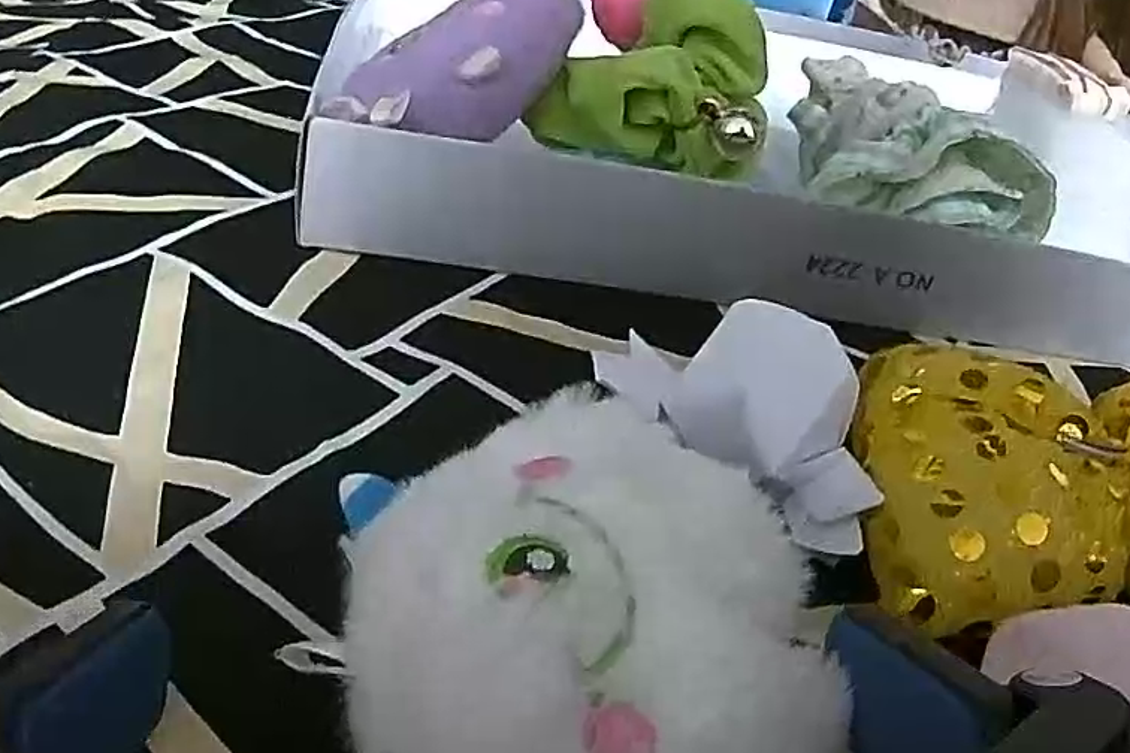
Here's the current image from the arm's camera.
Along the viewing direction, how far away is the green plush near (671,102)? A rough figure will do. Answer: 28 cm.
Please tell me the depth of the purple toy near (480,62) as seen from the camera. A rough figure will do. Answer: 27 cm.
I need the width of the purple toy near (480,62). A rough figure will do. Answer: 3 cm.
